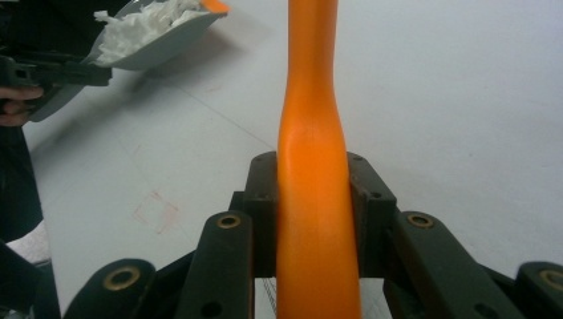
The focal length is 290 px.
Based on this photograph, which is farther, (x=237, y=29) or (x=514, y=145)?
(x=237, y=29)

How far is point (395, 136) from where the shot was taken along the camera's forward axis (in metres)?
0.194

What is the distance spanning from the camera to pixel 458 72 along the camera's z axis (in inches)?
7.99

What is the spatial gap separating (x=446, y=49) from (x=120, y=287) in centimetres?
25.1

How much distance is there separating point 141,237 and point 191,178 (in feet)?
0.198

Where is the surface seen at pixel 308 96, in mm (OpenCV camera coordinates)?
(9, -21, 99)

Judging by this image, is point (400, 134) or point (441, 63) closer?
point (400, 134)

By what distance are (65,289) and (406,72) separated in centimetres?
32.0

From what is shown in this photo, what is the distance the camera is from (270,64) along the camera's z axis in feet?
0.967

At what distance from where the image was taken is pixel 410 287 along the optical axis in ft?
0.214

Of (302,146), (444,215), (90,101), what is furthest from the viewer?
(90,101)

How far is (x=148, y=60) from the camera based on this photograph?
322 millimetres

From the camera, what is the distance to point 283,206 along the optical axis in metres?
0.083

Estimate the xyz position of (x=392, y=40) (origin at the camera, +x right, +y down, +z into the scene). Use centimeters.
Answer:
(9.5, -10.2, 24.6)

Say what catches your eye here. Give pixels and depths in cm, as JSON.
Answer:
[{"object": "dustpan", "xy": [153, 33], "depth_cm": 30.3}, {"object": "orange handle", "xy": [312, 200], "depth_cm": 8.1}]

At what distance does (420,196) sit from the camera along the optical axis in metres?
0.166

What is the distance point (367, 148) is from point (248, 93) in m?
0.136

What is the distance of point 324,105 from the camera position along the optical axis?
98 mm
